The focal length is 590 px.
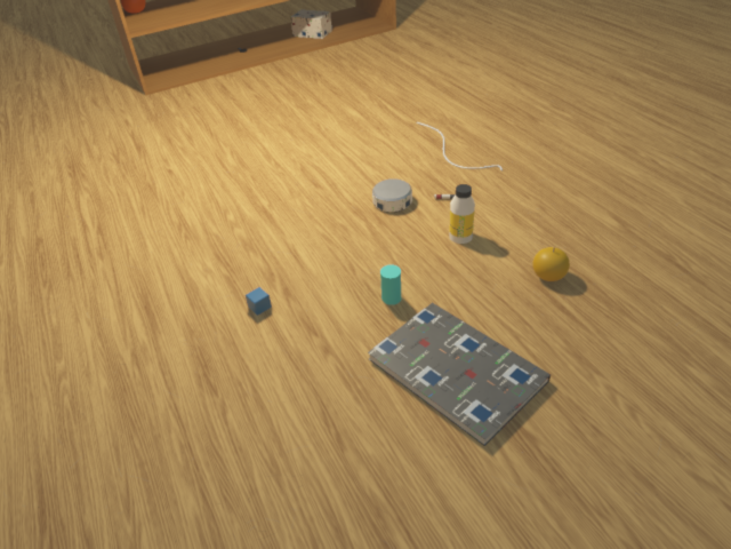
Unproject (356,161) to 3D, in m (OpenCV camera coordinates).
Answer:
(-0.021, -0.272, 1.441)

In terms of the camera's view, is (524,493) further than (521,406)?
No

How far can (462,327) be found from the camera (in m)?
0.99

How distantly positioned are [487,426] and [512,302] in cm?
27.5

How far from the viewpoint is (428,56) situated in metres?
1.90

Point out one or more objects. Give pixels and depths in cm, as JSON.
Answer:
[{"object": "book", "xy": [459, 372], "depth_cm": 91.8}, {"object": "bottle", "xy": [462, 215], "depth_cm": 113.6}, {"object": "block", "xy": [258, 301], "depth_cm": 104.2}, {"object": "can", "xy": [392, 196], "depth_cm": 125.8}]

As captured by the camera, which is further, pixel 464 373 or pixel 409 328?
pixel 409 328

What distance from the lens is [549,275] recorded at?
1053mm

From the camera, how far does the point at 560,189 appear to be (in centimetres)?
130.0

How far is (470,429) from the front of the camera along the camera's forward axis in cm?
84.7

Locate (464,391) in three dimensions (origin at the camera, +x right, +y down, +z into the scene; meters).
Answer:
(0.146, 0.173, 0.890)

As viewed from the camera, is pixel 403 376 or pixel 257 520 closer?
pixel 257 520

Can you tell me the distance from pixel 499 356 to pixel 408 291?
0.22m

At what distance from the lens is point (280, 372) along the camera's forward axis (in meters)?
0.96

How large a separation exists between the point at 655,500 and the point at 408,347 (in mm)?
390

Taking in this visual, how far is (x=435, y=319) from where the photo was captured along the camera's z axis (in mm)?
1005

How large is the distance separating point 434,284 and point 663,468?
45.9 cm

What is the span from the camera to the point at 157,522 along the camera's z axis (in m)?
0.77
